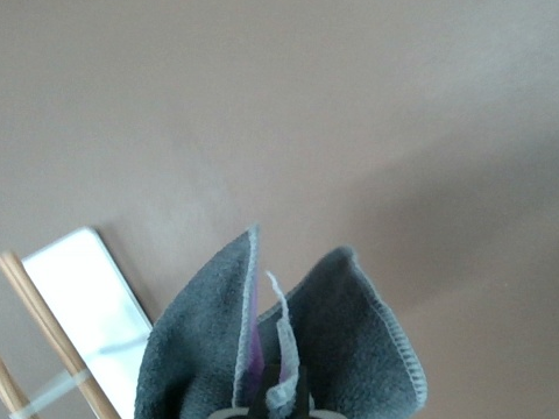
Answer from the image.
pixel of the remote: Not in this picture.
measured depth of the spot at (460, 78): 42.8 cm.
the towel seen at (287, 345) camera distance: 16.5 cm.
